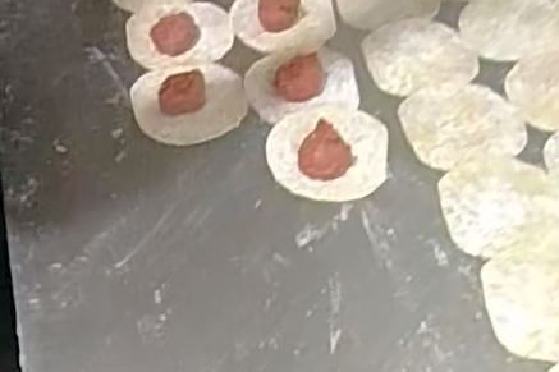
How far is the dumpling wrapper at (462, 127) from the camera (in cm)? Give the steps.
Edge pixels: (402, 127), (526, 127)
Physical span ≈ 8.6 cm
Span in pixels = 526 - 402 = 124 px
Focal length ≈ 850 px
Depth = focal length * physical span / span in pixels = 850 * 8.6 / 124 = 59.0 cm
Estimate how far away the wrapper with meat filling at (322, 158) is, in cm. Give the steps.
Edge pixels: (265, 151), (388, 151)
Physical span ≈ 8.3 cm
Span in pixels = 388 - 265 = 123 px
Depth = focal length * physical span / span in pixels = 850 * 8.3 / 123 = 57.4 cm
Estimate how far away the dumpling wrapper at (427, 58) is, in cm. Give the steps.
Edge pixels: (363, 56), (478, 57)
Physical span ≈ 8.4 cm
Span in pixels = sqrt((478 - 363)^2 + (57 - 56)^2) = 115 px
Depth = focal length * physical span / span in pixels = 850 * 8.4 / 115 = 62.1 cm
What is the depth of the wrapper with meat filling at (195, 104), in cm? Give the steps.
Edge pixels: (130, 102), (247, 102)
Physical span ≈ 8.4 cm
Span in pixels = 247 - 130 = 117 px
Depth = focal length * physical span / span in pixels = 850 * 8.4 / 117 = 61.0 cm
